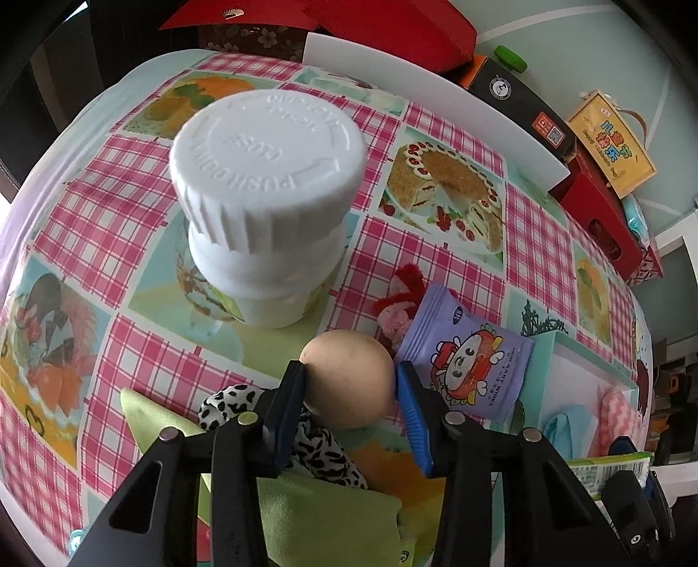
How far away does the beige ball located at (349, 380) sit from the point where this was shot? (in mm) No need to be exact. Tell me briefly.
Depth: 112 millimeters.

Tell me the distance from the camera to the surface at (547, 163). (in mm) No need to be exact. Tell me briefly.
About 263 millimeters from the camera.

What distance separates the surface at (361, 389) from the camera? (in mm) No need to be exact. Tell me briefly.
111 millimeters.

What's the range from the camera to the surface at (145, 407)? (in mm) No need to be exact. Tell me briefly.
It's 95 millimeters away.

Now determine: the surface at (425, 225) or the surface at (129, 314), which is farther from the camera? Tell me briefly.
The surface at (425, 225) is the farther one.

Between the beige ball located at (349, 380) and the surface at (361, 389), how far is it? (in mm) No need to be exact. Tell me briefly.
Roughly 6 millimeters.

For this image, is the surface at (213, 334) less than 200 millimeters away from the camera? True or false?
True.

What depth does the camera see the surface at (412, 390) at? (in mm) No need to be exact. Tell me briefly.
Somewhere near 96 millimeters.

